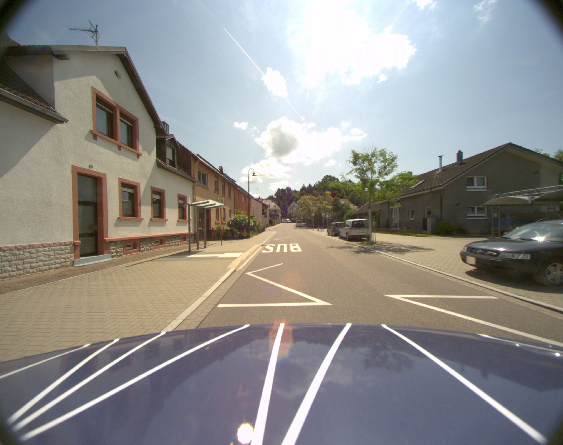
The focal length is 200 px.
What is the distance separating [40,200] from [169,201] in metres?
6.50

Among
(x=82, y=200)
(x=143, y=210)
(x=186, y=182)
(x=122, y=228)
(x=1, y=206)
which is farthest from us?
(x=186, y=182)

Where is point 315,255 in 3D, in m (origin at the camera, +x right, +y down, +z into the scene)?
(1.73, 1.61, 10.24)

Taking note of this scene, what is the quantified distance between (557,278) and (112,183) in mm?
14229

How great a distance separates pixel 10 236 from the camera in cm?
536

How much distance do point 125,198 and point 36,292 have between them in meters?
6.13

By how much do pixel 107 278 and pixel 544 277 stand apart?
11.1 m

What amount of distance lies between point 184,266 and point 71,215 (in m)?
4.16

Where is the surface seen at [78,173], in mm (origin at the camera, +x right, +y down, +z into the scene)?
(-7375, -1852, 7151)

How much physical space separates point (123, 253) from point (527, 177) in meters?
32.3

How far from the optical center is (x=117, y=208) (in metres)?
8.70

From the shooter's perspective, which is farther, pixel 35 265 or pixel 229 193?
pixel 229 193

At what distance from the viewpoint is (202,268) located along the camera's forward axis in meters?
7.03

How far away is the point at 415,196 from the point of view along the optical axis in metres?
21.8

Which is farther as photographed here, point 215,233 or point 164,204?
point 215,233

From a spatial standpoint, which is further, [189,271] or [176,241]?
[176,241]

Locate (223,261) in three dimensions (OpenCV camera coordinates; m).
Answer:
(-2.41, 1.50, 8.04)

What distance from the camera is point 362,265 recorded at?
801 cm

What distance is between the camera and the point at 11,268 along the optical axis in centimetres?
536

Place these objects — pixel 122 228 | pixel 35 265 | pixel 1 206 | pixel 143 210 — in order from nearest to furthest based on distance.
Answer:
1. pixel 1 206
2. pixel 35 265
3. pixel 122 228
4. pixel 143 210

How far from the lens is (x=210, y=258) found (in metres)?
8.97

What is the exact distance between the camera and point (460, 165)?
2129 cm

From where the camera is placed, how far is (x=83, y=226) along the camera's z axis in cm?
783
